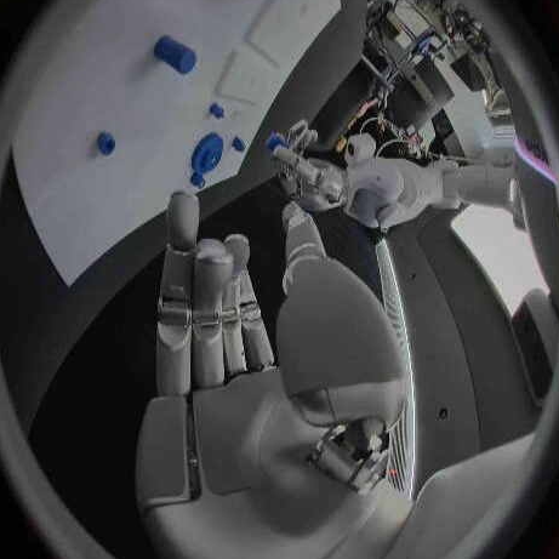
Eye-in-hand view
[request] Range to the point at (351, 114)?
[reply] Roughly 38.3 inches from the viewpoint.
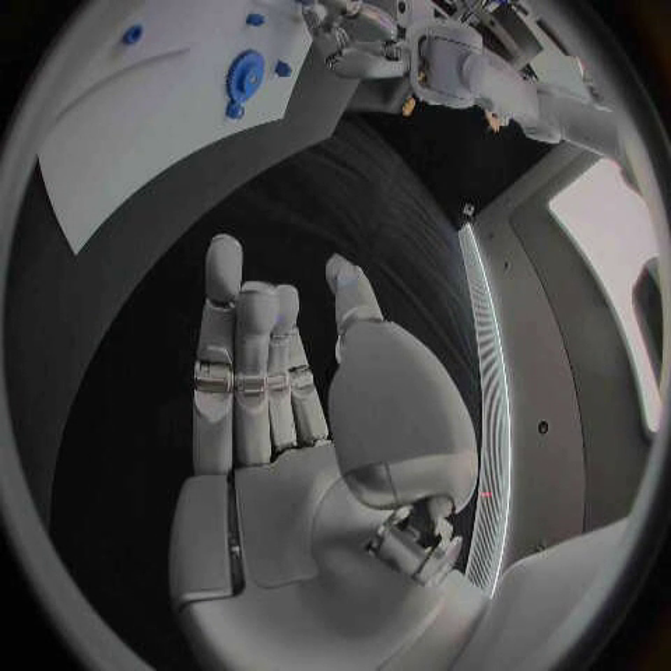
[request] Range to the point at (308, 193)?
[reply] Roughly 35.8 inches from the viewpoint.
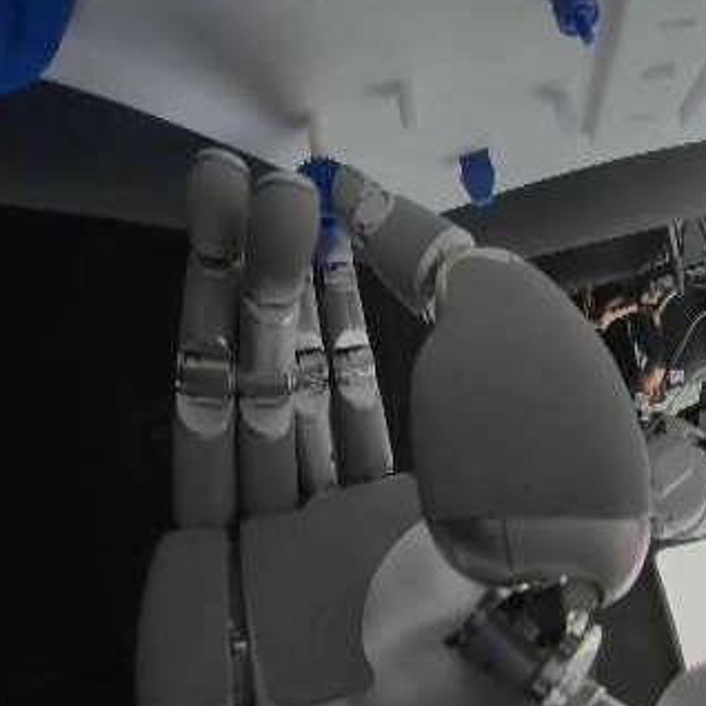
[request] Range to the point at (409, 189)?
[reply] Roughly 7.6 inches from the viewpoint.
